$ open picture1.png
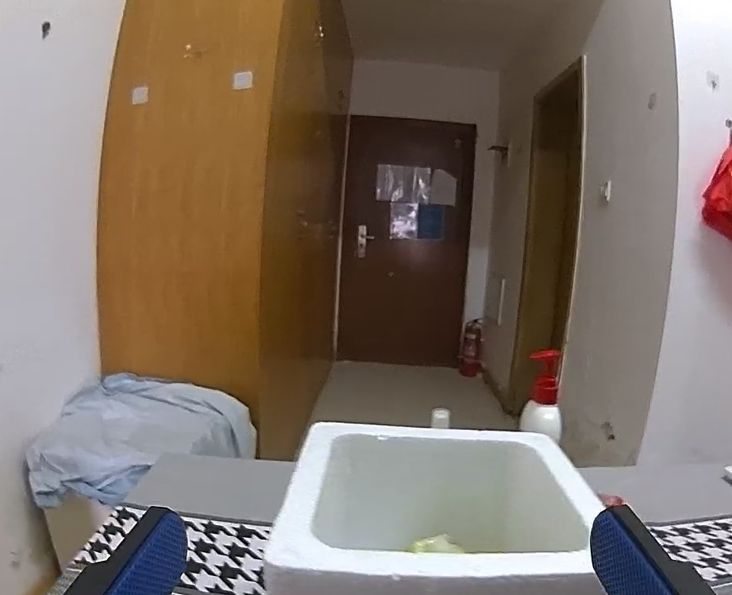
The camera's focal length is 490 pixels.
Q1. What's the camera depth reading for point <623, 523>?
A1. 0.09 metres

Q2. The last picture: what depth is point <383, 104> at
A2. 3.84 metres

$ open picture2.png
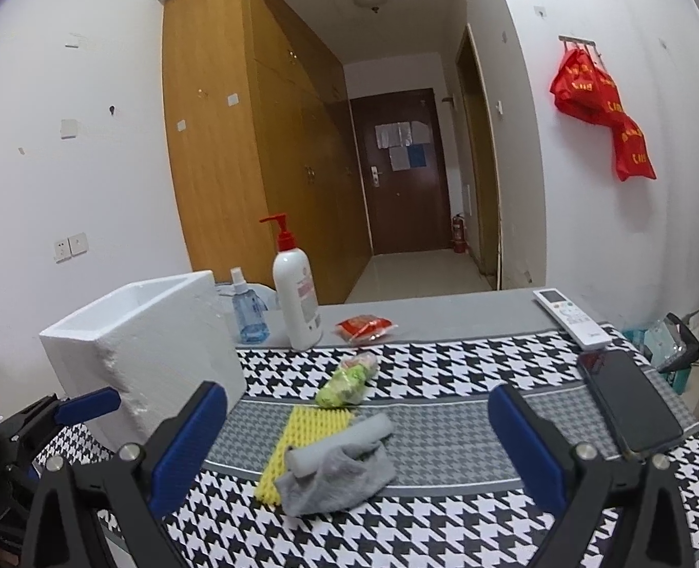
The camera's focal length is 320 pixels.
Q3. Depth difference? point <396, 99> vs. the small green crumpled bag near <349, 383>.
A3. 3.03 metres

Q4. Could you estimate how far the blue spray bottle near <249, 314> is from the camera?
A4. 0.50 metres

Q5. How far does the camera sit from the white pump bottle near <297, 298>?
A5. 0.43 metres

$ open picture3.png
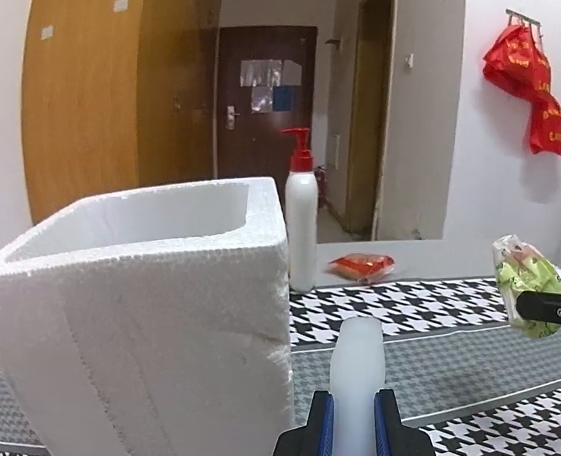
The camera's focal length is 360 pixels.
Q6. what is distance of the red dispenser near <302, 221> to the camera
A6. 0.42 metres

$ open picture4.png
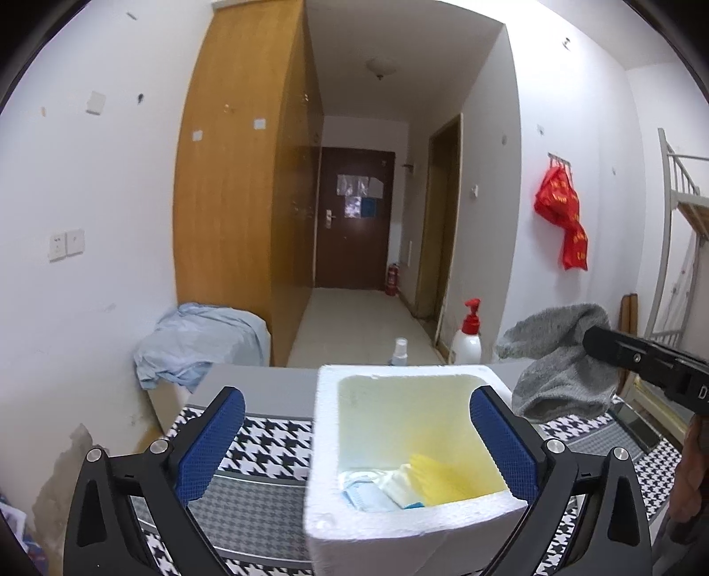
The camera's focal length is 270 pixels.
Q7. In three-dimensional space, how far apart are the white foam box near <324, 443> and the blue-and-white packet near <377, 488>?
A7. 0.14 metres

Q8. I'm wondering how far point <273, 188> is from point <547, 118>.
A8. 1.62 metres

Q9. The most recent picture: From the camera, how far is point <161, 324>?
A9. 1.14 metres

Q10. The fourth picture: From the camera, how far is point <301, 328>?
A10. 2.56 metres

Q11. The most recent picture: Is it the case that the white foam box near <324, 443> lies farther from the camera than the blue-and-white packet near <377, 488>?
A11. No

